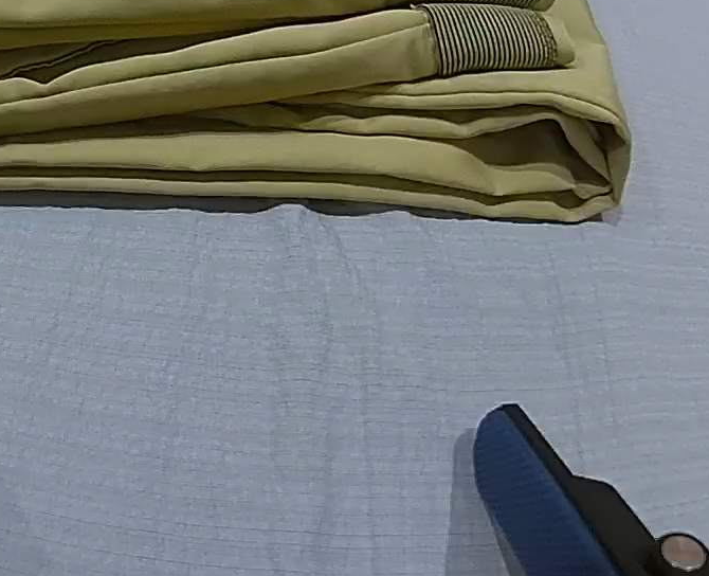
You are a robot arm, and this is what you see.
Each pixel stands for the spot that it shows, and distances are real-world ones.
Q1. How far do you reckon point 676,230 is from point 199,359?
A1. 125mm

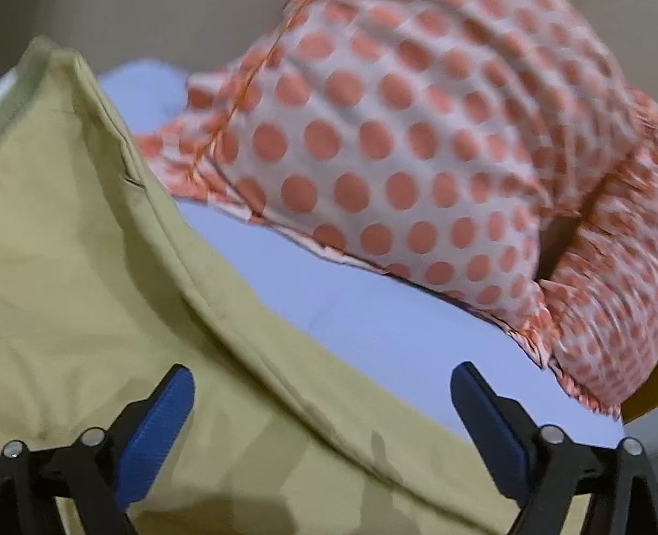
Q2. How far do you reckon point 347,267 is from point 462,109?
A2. 169mm

